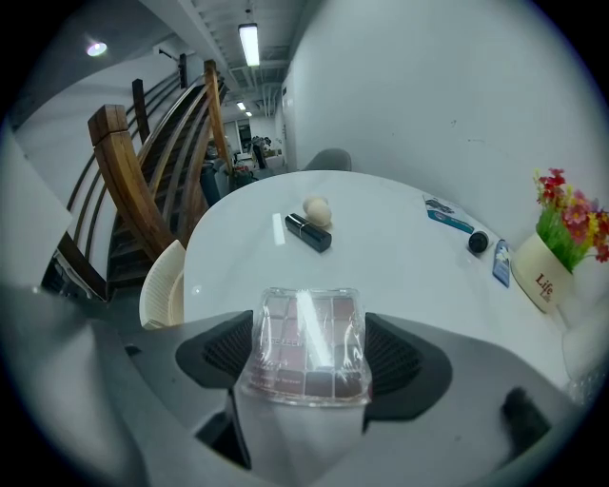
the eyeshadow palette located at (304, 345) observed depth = 8.4 cm.
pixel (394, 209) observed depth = 25.5 cm.
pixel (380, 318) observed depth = 7.5 cm.
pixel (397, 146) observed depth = 42.5 cm.
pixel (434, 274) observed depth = 14.0 cm.
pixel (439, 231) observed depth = 20.1 cm.
